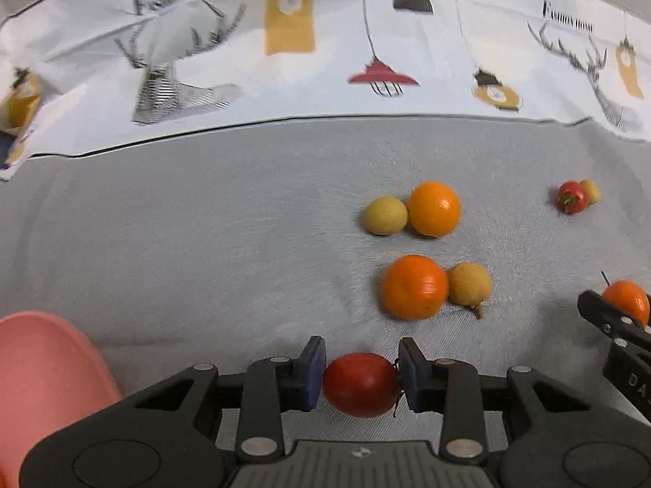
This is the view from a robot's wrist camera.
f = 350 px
How far should the jaws open to grab the yellow fruit near [384, 215]?
Answer:
approximately 1.2 in
What is the distance between the camera and the yellow fruit near [384, 215]?
Answer:
approximately 9.0 in
